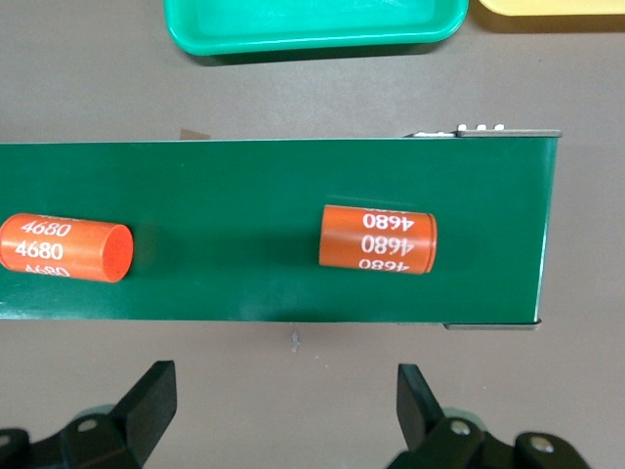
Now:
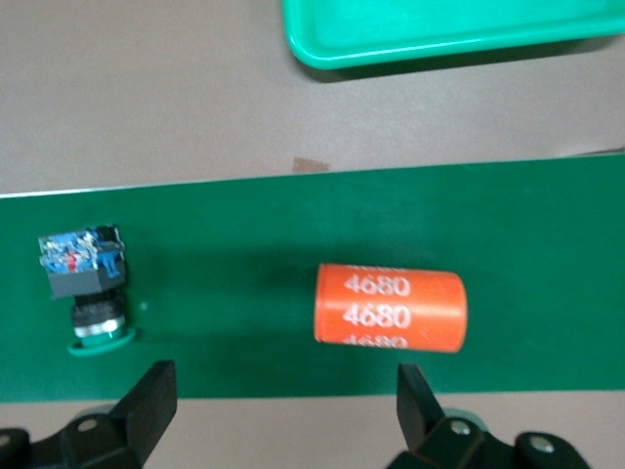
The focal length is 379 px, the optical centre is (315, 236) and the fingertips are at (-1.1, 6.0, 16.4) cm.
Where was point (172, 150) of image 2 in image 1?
[77, 115]
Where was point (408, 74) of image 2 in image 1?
[274, 63]
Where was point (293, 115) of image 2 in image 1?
[179, 92]
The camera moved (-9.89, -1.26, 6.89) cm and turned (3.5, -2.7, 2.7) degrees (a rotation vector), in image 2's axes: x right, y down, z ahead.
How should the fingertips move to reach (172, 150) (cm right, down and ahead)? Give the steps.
Same point in image 1: (77, 115)
Lens distortion: small
With the camera's turn undone = (77, 115) rotated by (-3.5, 2.7, -2.7) degrees = (100, 153)
Disparity in x = 100 - 172 = -72 px
Pixels from centre = 100 - 315 = -215 px
Depth = (focal length * move right - pixels from centre * move ahead) / disparity = (379 * (-9.89) - (-215) * 6.89) / (-72) = (-3748.31 - (-1481.35)) / (-72) = -2266.96 / (-72) = 31.5 cm
Right of the camera = (x - centre x) * depth / focal length = (172 - 315) * 31.5 / 379 = -11.9 cm
Down from the camera = (y - centre y) * depth / focal length = (150 - 236) * 31.5 / 379 = -7.1 cm
Offset = (right, down, depth) - fingertips = (-11.9, -7.1, 31.5) - (-1.1, 6.0, 16.4) = (-10.8, -13.1, 15.1) cm
If I closed now, would that point be between the fingertips? no
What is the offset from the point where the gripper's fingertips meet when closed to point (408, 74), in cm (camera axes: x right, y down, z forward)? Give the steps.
Same point in image 1: (274, 63)
Lens distortion: small
With the camera's turn undone = (274, 63) rotated by (-3.5, 2.7, -2.7) degrees = (285, 93)
Disparity in x = 285 - 408 = -123 px
Pixels from centre = 285 - 315 = -30 px
Depth = (focal length * move right - pixels from centre * move ahead) / disparity = (379 * (-9.89) - (-30) * 6.89) / (-123) = (-3748.31 - (-206.7)) / (-123) = -3541.61 / (-123) = 28.8 cm
Right of the camera ≈ 7.2 cm
Down from the camera ≈ -12.4 cm
Offset = (right, down, depth) - fingertips = (7.2, -12.4, 28.8) - (-1.1, 6.0, 16.4) = (8.3, -18.4, 12.4) cm
If I closed now, would that point be between the fingertips? no
